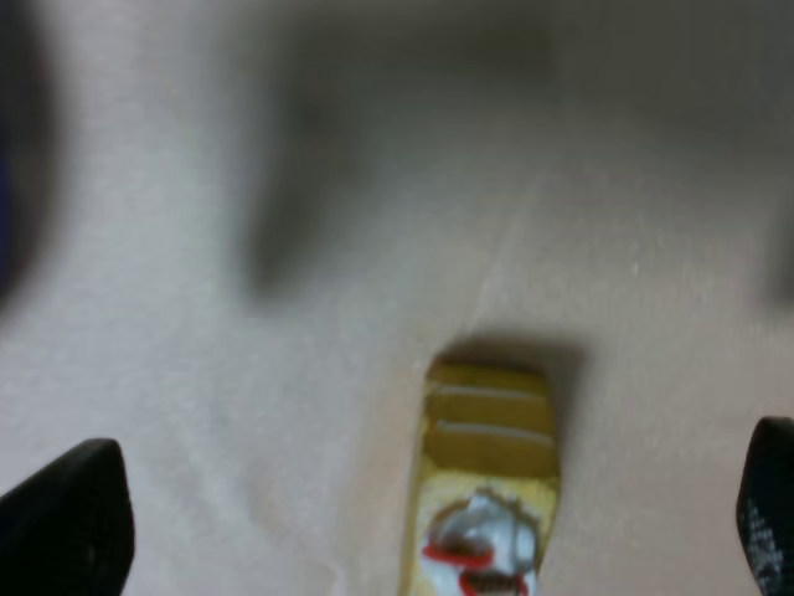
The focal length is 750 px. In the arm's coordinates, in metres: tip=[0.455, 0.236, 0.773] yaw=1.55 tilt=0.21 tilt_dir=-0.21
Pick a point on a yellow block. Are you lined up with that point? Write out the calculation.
Yellow block: pixel (488, 436)
Spot straight below the gripper: (425, 410)
Offset right in the picture ≈ 0.012 m
Offset up in the picture ≈ -0.006 m
Picture right, in the arm's axes = (cos(yaw), sin(yaw)) = (cos(1.55), sin(1.55)) = (0.021, 1.000)
Picture up, in the arm's axes = (-sin(yaw), cos(yaw)) = (-1.000, 0.021)
Move = offset right · picture right + offset up · picture up = 0.012 · (0.021, 1.000) + (-0.006) · (-1.000, 0.021) = (0.006, 0.012) m
New position = tip + move = (0.455, 0.236) + (0.006, 0.012) = (0.461, 0.248) m
Distance to move = √(0.006² + 0.012²) = 0.013 m
Lined up (within 0.02 m)? 0.013 < 0.02, so yes
